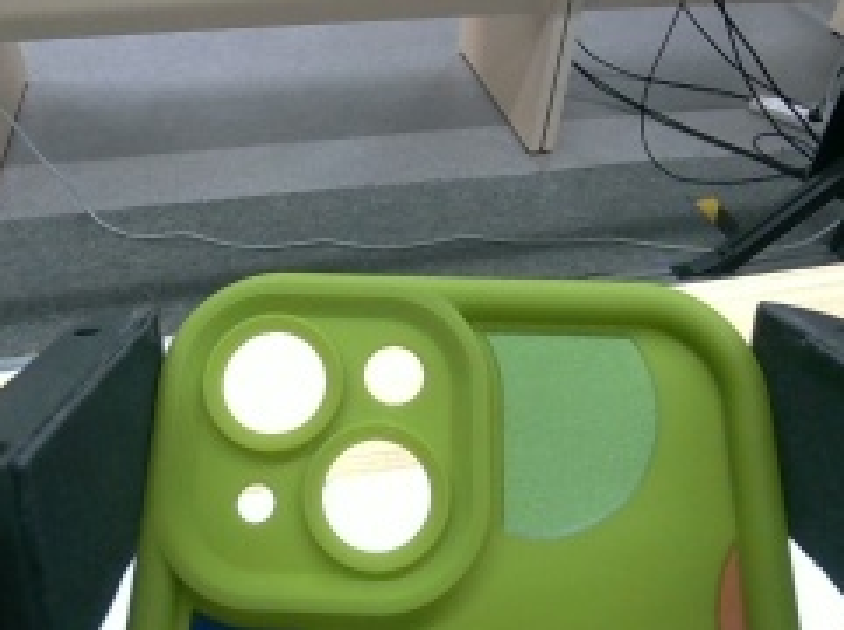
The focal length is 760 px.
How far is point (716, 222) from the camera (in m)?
1.518
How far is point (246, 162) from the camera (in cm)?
163.8
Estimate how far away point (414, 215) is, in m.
1.507
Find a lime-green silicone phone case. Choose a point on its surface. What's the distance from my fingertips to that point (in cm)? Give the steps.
Where the fingertips would meet: pixel (456, 345), depth ≈ 11.4 cm
Lime-green silicone phone case: pixel (467, 530), depth ≈ 8.6 cm
Forward = object depth − fingertip depth = 8.6 − 11.4 = -2.8 cm
Right of the fingertips ≈ -0.1 cm
Down from the fingertips ≈ 1.9 cm
Total distance = √(forward² + right² + down²) = √((-2.8)² + (-0.1)² + 1.9²) = 3.4 cm
